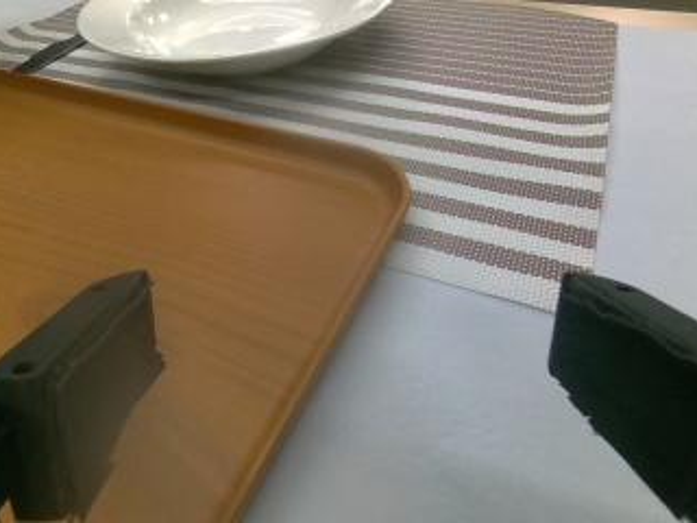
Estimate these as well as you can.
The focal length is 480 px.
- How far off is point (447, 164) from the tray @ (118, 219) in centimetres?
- 15.0cm.
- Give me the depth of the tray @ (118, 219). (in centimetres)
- 19.6cm.
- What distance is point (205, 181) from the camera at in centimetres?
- 21.3cm.
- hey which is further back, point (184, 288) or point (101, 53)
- Point (101, 53).
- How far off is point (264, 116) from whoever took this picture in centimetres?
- 25.9cm.
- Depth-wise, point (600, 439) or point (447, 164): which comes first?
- Point (600, 439).
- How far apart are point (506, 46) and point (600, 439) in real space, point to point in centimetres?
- 26.1cm.
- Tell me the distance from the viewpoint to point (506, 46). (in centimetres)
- 31.5cm.
